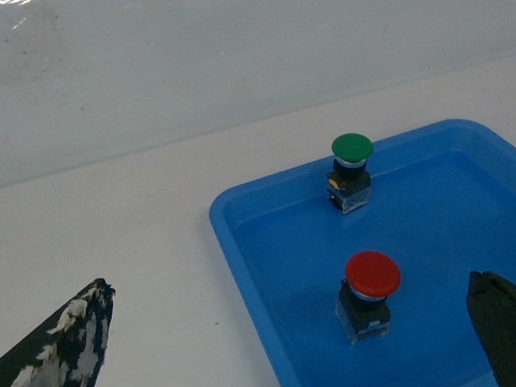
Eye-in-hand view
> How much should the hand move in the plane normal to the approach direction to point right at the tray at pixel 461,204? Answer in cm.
20.3 cm to the right; 16.1 cm down
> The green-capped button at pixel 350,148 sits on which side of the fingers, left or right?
Right
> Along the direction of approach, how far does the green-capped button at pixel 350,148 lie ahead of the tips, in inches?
11.3 in
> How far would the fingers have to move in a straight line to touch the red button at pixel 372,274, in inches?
8.4 in
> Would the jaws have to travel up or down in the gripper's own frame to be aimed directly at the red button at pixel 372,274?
Down
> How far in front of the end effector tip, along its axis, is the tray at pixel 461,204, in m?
0.294 m
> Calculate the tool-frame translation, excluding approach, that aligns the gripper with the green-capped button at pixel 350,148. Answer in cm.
8.1 cm to the right; 9.6 cm down
